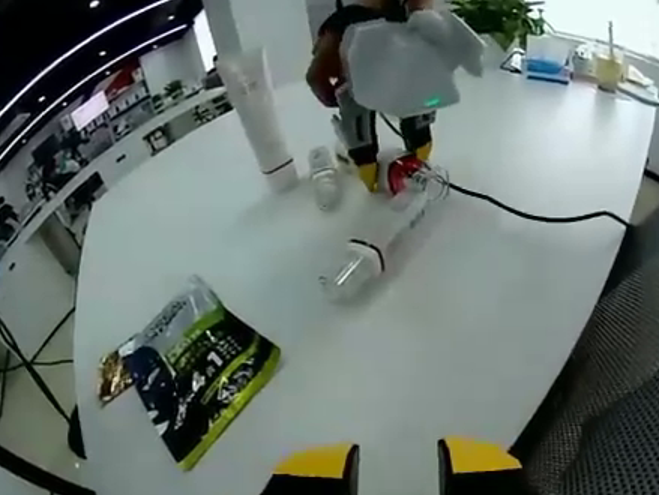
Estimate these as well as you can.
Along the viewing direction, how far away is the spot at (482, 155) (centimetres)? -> About 35.2cm from the camera.
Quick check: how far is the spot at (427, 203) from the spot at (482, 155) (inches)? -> About 5.6in apart.
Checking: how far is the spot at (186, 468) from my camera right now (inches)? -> Maybe 6.3in.
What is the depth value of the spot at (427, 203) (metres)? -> The depth is 0.283m.
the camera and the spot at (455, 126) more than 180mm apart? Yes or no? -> yes
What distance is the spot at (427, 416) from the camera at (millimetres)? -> The spot at (427, 416) sits about 150mm away.
